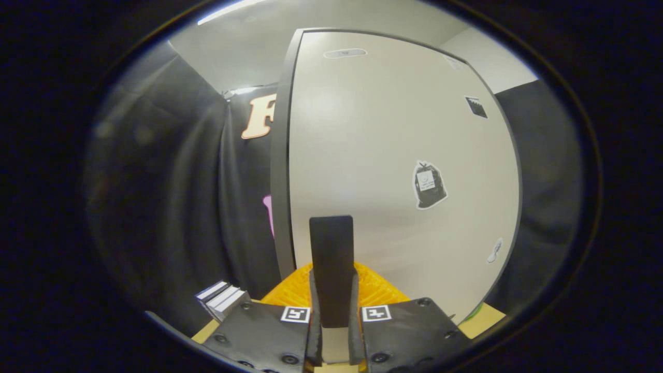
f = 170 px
Looking at pixel (419, 92) and pixel (263, 270), the camera sits closer to pixel (419, 92).
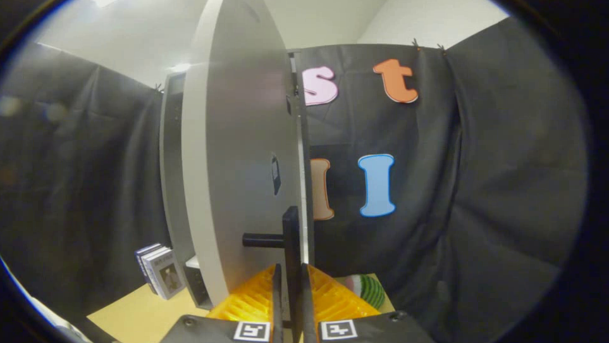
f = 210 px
Looking at pixel (444, 273) and pixel (153, 156), the camera sits closer to pixel (444, 273).
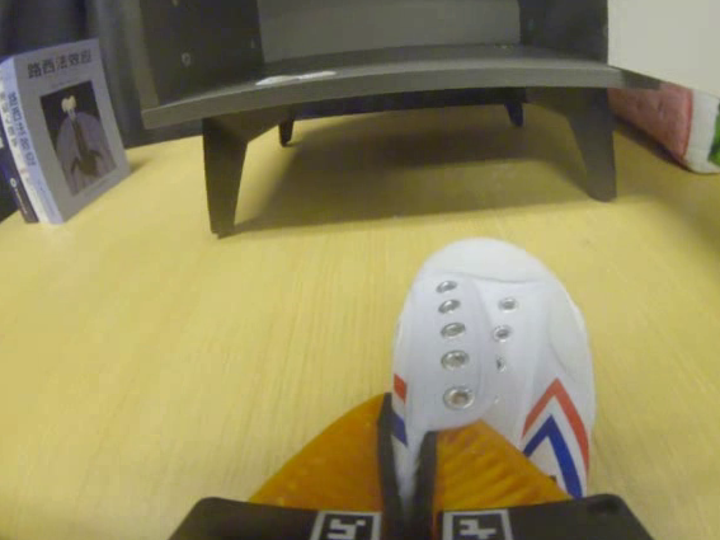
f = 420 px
Looking at pixel (212, 408) and pixel (695, 198), the camera sits closer to pixel (212, 408).
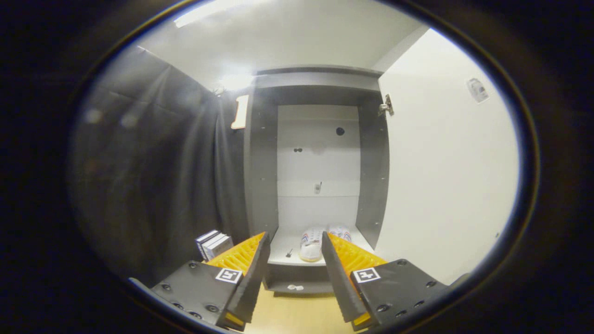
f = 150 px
Looking at pixel (309, 143) and pixel (218, 112), the camera sits closer to pixel (309, 143).
